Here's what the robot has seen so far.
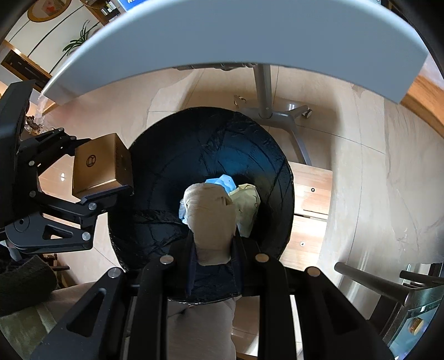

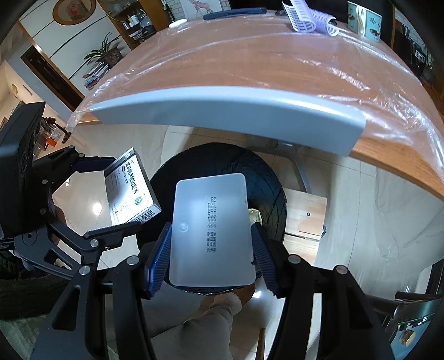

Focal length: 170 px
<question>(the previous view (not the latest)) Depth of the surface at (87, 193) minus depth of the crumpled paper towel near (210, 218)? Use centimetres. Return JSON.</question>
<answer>{"estimate_cm": 3.1}</answer>
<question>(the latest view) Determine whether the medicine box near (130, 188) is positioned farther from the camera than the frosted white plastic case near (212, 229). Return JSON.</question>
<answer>{"estimate": true}</answer>
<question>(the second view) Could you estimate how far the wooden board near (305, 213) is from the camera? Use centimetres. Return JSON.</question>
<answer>{"estimate_cm": 42.0}</answer>
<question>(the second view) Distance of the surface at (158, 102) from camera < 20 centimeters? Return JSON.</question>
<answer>{"estimate": true}</answer>
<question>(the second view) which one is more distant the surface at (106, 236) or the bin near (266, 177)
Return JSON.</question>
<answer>{"estimate": "bin near (266, 177)"}</answer>
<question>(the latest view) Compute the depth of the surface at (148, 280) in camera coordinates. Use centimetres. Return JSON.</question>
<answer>{"estimate_cm": 6.6}</answer>
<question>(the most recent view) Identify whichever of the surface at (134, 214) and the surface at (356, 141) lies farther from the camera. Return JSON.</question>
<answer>{"estimate": "surface at (134, 214)"}</answer>
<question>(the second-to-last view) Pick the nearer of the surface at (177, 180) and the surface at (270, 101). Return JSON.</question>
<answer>{"estimate": "surface at (177, 180)"}</answer>
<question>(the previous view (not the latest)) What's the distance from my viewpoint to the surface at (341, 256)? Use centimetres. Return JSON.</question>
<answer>{"estimate_cm": 63.1}</answer>
